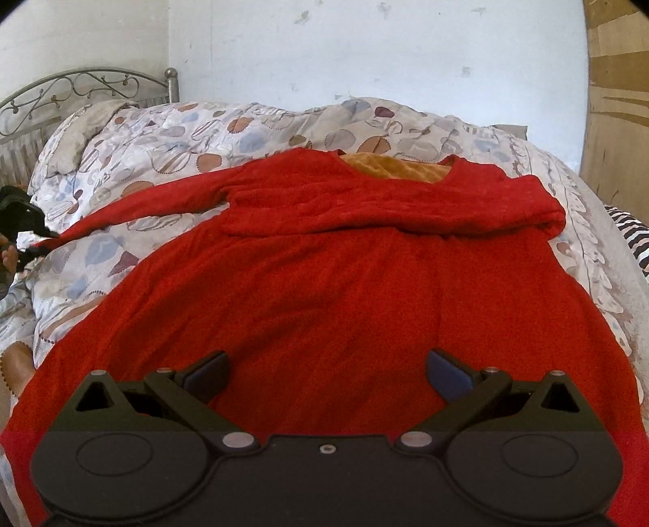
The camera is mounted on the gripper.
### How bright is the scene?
Fairly bright, evenly lit

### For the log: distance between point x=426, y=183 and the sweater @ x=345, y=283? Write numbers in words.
twenty-one centimetres

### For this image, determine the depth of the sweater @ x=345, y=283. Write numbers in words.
eighteen centimetres

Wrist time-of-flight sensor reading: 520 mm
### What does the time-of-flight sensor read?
520 mm

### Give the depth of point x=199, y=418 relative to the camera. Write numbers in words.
six centimetres

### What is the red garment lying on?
It is lying on a bed with patterned bedding.

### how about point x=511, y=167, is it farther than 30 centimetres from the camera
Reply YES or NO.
YES

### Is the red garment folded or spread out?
The red garment is spread out, with one sleeve stretched to the left.

